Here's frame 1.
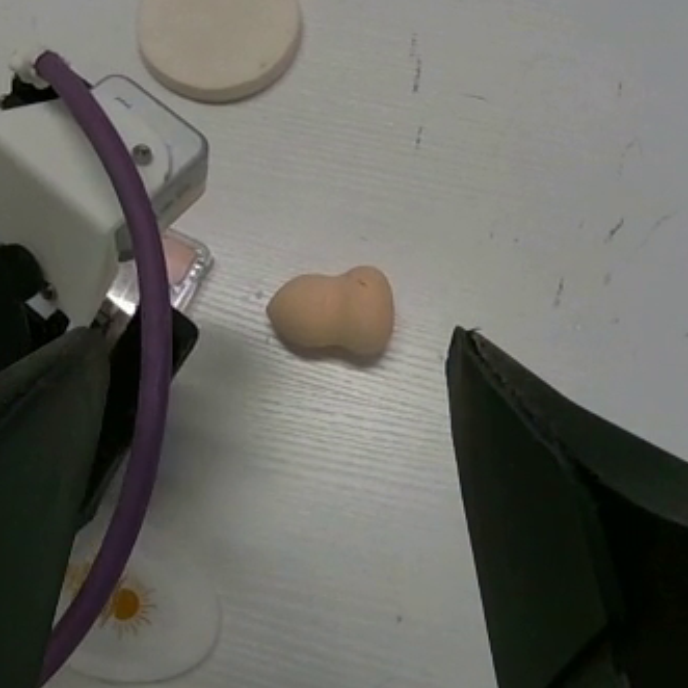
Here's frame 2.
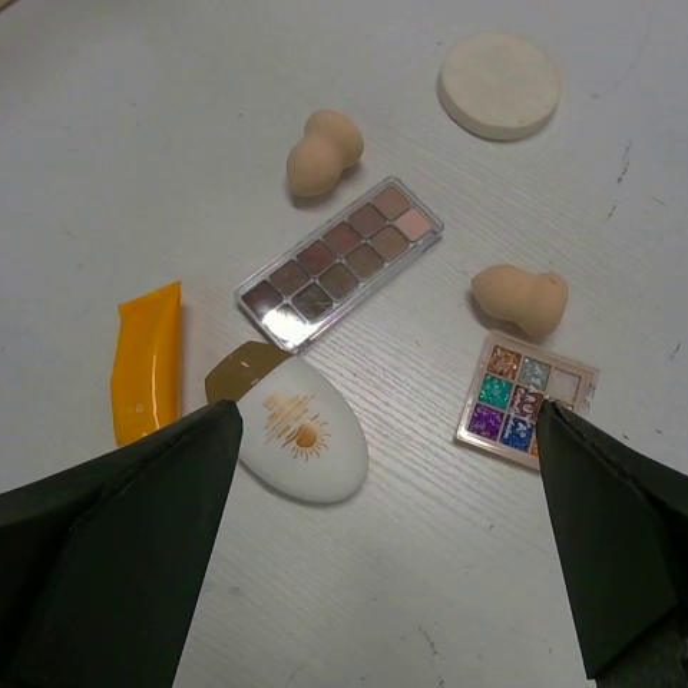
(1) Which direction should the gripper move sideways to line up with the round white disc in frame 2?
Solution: Right.
